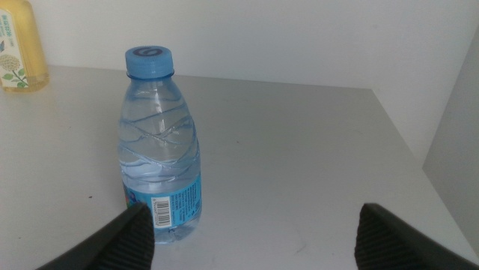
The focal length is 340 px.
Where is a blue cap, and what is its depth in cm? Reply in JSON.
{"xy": [148, 58], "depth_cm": 21.7}
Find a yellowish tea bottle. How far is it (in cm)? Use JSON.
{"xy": [24, 70], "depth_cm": 53.2}
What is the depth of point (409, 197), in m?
0.374
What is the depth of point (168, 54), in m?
0.226
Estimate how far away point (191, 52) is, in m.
0.623
